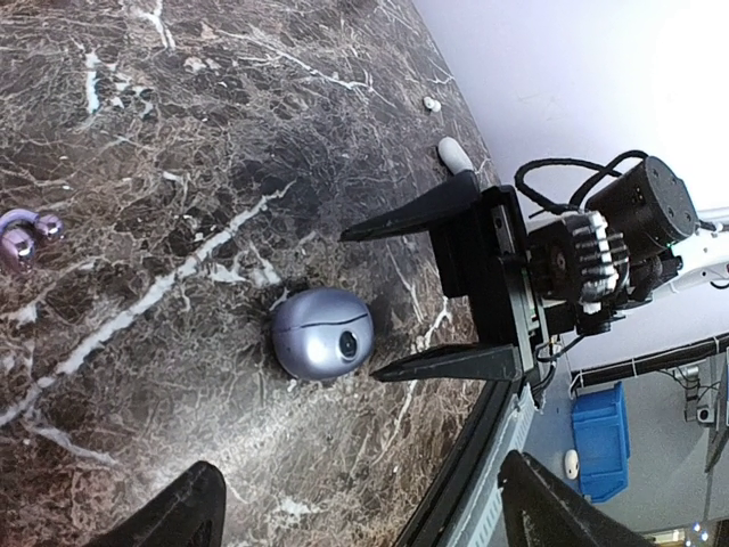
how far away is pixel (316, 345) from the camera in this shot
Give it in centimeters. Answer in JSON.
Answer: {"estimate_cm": 18.4}
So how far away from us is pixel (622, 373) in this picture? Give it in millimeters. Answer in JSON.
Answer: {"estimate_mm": 713}
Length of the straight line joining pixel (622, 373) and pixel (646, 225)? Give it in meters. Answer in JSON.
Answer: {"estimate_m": 0.723}
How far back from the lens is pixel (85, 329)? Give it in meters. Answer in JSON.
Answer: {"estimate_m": 0.124}
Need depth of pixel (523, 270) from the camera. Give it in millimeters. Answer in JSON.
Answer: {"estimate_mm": 210}
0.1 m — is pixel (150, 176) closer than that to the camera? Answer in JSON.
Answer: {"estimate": false}
